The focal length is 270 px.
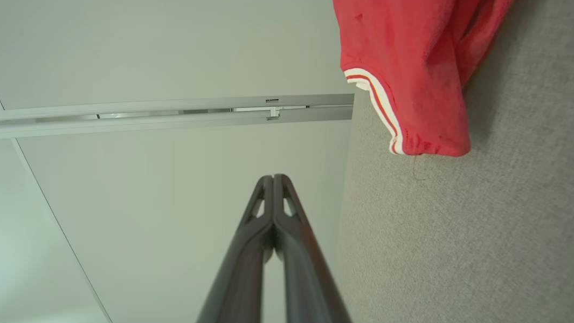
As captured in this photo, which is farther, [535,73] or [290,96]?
[290,96]

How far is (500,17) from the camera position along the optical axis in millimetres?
128

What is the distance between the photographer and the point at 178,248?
0.68m

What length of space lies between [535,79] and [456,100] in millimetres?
33

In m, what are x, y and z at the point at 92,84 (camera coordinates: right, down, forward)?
(-0.383, -0.152, 0.487)

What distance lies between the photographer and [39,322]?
30.24 inches

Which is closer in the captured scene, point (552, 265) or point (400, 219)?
point (552, 265)

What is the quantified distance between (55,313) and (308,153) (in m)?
0.94

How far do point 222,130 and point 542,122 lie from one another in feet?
1.66

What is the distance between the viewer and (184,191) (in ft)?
2.00

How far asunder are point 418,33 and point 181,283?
81.8cm

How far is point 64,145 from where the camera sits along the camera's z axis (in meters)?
0.53

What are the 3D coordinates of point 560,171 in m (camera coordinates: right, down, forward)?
(0.114, 0.004, 0.114)

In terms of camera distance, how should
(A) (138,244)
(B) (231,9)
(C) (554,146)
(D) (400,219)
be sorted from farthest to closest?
(A) (138,244) > (B) (231,9) > (D) (400,219) > (C) (554,146)

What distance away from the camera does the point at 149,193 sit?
0.60 meters

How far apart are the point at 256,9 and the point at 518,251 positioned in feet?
1.62

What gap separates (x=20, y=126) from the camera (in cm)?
50.3

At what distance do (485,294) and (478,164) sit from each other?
0.07 meters

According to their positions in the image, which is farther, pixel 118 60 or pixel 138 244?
pixel 138 244

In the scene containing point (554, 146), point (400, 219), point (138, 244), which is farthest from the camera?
point (138, 244)

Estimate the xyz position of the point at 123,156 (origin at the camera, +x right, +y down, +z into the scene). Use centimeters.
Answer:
(-36.2, -1.1, 55.8)

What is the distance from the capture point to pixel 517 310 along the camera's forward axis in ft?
0.44

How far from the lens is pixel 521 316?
133 millimetres
